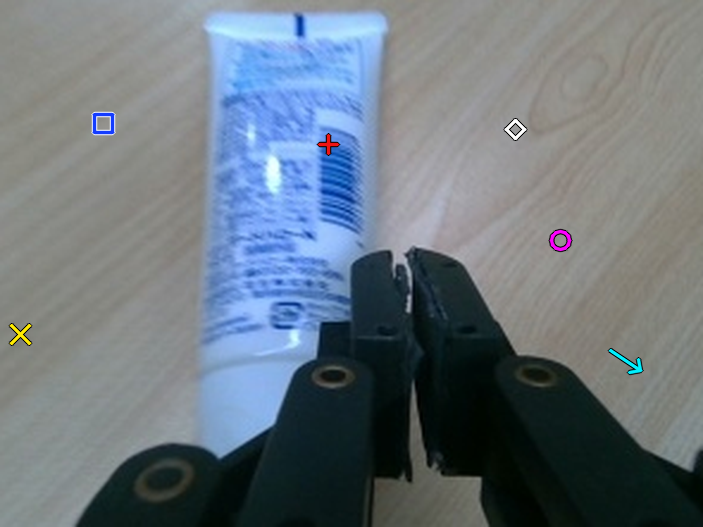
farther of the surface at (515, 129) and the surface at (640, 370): the surface at (515, 129)
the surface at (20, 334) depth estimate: 13.9 cm
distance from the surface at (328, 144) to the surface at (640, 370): 10.4 cm
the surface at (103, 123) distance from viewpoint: 16.8 cm
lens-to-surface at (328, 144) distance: 13.2 cm
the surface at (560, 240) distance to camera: 15.6 cm
